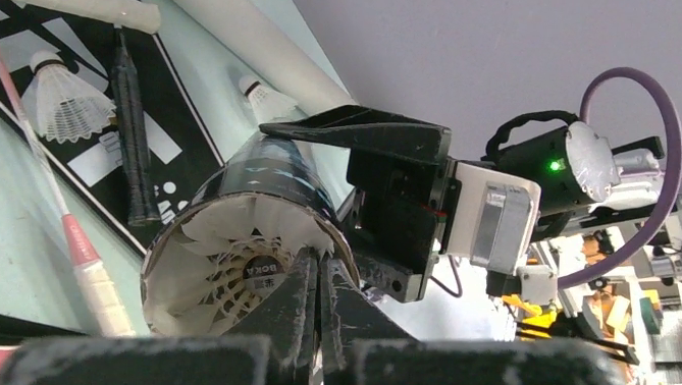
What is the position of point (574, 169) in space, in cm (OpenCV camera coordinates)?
(14.8, -1.4, 28.3)

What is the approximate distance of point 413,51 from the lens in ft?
2.612

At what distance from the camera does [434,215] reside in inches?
10.84

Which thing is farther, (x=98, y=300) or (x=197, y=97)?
(x=197, y=97)

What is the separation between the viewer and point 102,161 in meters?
0.412

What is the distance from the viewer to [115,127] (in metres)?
0.430

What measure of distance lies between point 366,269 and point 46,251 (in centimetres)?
28.2

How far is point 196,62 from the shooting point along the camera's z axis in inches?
21.58

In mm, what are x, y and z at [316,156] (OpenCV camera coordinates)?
(-38, -55, 674)

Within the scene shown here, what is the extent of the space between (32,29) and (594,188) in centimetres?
49.0

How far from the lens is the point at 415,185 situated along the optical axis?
294mm

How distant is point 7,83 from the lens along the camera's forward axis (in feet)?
1.182

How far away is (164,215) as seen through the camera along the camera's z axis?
0.439 metres

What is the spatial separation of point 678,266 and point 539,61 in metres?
0.570

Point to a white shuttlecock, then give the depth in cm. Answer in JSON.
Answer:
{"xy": [227, 264], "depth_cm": 15.5}

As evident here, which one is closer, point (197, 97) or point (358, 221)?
point (358, 221)

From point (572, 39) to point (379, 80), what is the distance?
0.327 meters

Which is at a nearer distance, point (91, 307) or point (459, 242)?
point (459, 242)
